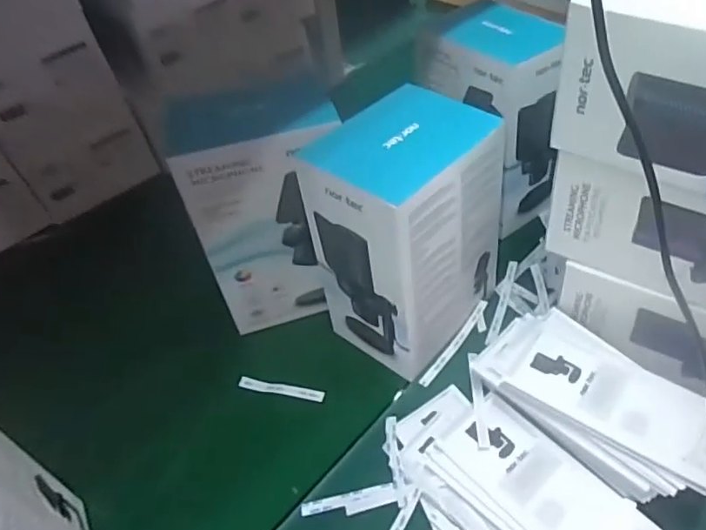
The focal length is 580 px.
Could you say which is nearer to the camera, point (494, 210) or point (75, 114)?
point (494, 210)

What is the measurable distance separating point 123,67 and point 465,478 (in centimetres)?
61.2

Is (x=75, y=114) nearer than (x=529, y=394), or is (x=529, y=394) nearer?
(x=529, y=394)

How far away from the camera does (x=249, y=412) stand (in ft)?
2.526

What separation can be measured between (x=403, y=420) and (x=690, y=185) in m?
0.321

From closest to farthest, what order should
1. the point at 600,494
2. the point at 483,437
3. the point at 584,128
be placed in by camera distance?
the point at 584,128, the point at 600,494, the point at 483,437

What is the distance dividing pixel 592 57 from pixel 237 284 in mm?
391

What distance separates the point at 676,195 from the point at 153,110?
63.6 centimetres

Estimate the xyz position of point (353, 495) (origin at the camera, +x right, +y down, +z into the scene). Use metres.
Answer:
(0.003, 0.197, 0.504)

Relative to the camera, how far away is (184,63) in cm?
77.4

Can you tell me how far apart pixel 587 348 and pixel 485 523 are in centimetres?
17.5

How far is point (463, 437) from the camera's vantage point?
50.4 cm

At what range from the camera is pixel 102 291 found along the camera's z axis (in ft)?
2.219

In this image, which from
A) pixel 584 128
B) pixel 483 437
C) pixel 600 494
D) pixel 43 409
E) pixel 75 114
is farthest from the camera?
pixel 75 114

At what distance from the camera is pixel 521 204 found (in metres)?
0.670

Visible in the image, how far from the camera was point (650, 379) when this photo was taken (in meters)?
0.466

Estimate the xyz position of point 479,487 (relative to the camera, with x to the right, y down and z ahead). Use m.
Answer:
(0.107, 0.185, 0.475)

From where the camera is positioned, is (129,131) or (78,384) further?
(129,131)

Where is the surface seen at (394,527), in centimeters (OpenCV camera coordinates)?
(3.6, 21.6, 48.0)

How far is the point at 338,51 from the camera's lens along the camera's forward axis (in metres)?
0.950

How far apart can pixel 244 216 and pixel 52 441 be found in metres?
0.257

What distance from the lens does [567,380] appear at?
1.585ft

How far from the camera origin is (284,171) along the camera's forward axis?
1.726 ft
